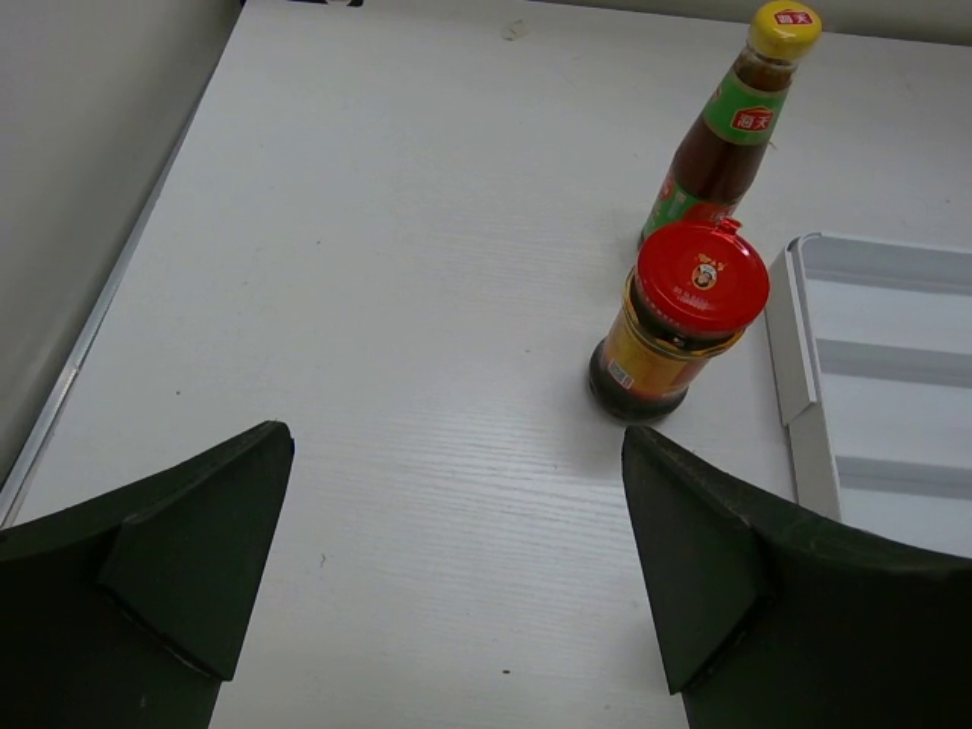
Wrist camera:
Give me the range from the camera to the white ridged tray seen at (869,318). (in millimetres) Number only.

437

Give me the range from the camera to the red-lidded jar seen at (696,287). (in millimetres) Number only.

287

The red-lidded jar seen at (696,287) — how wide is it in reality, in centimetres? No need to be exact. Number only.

6

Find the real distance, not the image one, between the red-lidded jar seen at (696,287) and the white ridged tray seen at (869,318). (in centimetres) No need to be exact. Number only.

24

